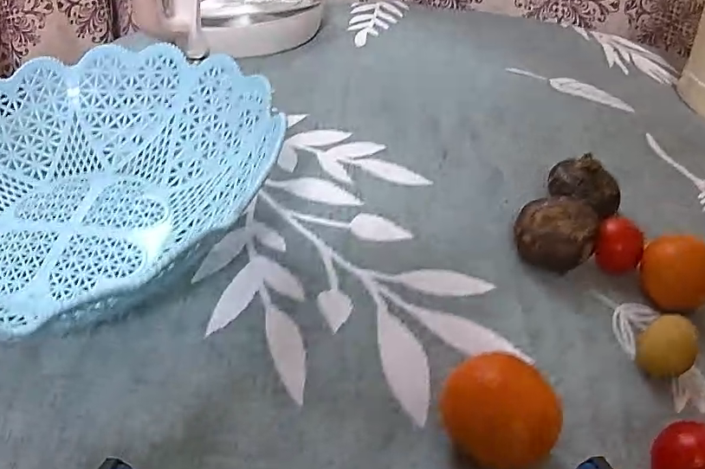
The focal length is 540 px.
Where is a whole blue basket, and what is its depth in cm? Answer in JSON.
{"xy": [68, 187], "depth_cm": 25.9}
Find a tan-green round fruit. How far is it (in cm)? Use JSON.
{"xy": [665, 351], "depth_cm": 18.4}
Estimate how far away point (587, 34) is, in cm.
49.2
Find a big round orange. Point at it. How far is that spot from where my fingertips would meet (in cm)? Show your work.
Where the fingertips would meet: pixel (349, 454), depth: about 13.1 cm
Big round orange: pixel (501, 414), depth: about 15.1 cm
Ahead = object depth - fingertip depth = 15.1 - 13.1 = 2.0 cm
Right of the fingertips: about 4.5 cm
Down from the fingertips: about -0.6 cm
Distance = sqrt(ahead^2 + right^2 + down^2) = sqrt(2.0^2 + 4.5^2 + (-0.6)^2) = 5.0 cm
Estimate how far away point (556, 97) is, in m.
0.368
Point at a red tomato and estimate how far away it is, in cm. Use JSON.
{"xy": [689, 457], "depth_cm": 14.7}
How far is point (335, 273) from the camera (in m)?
0.230
